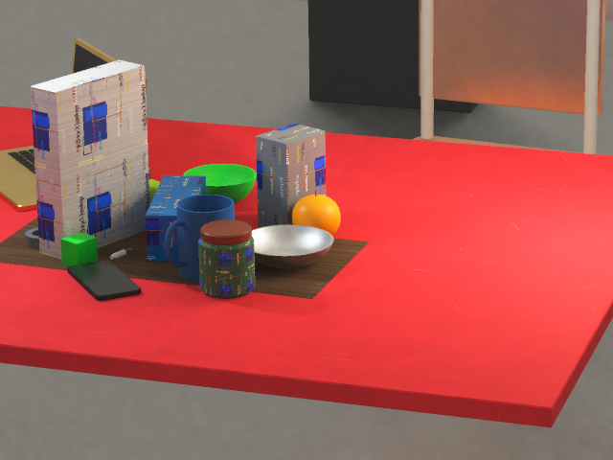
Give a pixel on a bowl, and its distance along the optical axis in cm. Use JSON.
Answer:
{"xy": [290, 245], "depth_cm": 365.1}

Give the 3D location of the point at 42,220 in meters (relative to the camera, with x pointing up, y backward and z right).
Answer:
(0.014, -3.635, -0.415)

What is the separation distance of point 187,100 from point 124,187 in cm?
348.4

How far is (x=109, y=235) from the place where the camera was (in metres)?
3.69

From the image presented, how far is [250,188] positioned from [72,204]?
1.205ft

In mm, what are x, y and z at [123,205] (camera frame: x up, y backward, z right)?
(39, -3703, -294)

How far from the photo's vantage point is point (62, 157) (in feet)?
11.73

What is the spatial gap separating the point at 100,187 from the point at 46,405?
1386 mm

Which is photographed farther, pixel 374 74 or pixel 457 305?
pixel 374 74

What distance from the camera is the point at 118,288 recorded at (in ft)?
11.43

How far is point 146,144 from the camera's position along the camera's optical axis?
3.71 m

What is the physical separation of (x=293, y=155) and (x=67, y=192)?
0.37 meters

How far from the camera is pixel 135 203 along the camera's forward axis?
3.72m

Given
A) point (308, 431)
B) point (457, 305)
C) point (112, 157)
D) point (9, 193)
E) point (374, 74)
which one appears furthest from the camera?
point (374, 74)

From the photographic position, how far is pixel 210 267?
11.301ft

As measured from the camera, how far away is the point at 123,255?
3.64 metres

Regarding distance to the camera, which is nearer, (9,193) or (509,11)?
(9,193)

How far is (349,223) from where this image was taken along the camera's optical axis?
3.78 m
